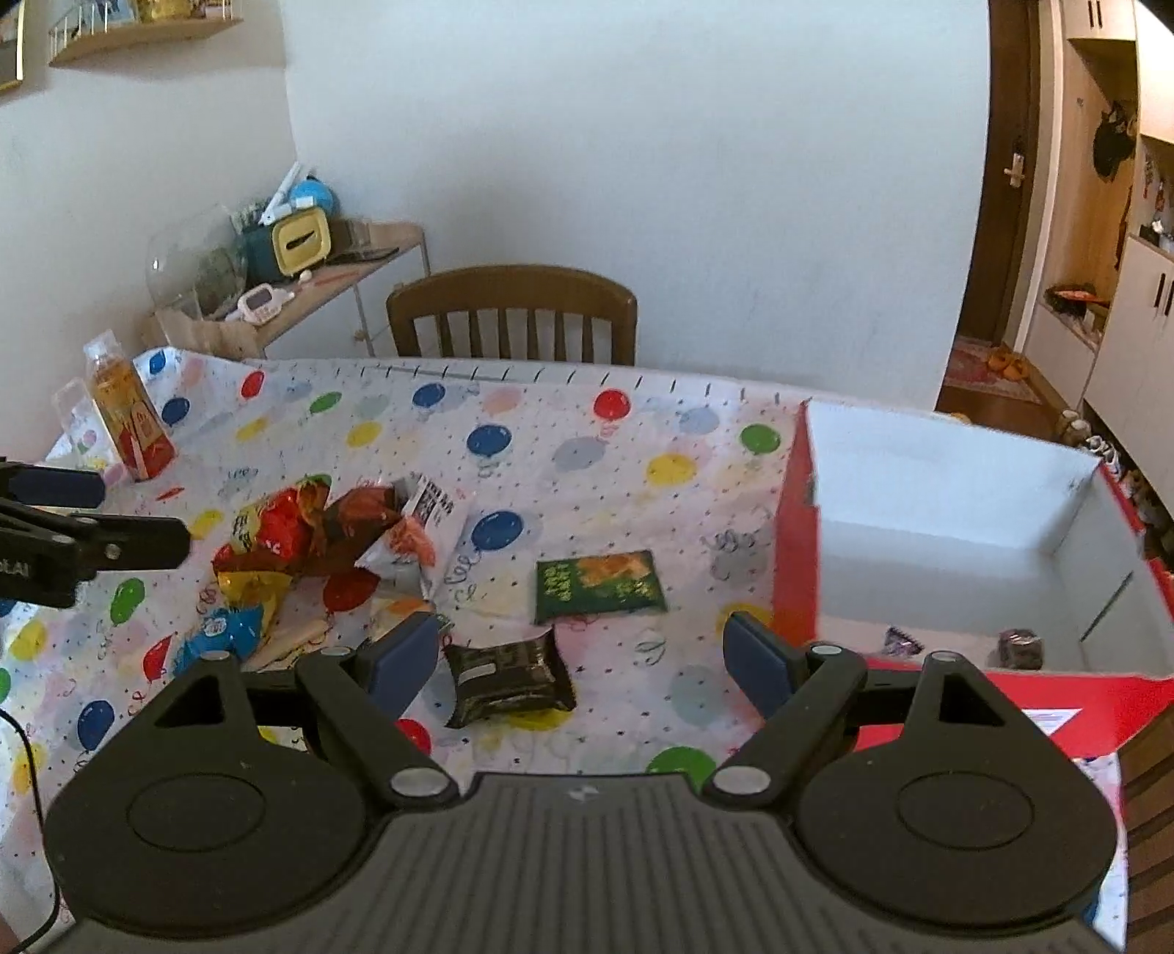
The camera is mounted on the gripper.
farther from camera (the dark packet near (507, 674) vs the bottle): bottle
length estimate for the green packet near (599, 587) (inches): 3.3
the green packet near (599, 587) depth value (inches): 14.3
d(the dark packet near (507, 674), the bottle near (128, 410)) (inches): 21.6
